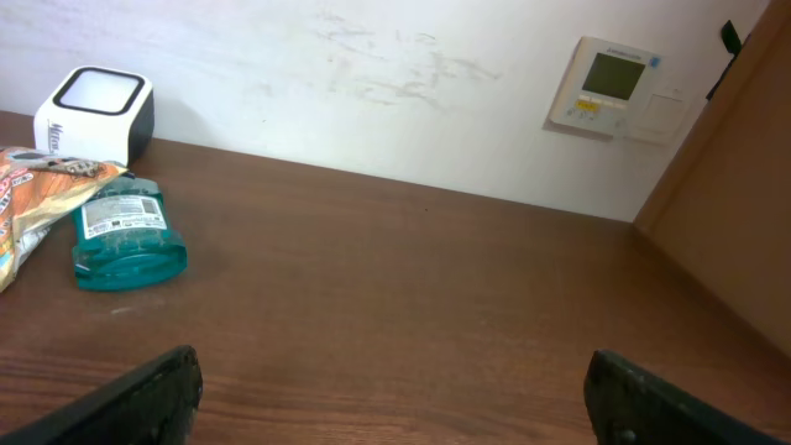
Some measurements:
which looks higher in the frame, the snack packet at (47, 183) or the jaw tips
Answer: the snack packet at (47, 183)
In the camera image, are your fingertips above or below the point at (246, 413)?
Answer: above
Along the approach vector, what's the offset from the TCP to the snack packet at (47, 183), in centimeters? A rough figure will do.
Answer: 22
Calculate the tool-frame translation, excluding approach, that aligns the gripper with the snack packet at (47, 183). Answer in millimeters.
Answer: 272 left; 31 down
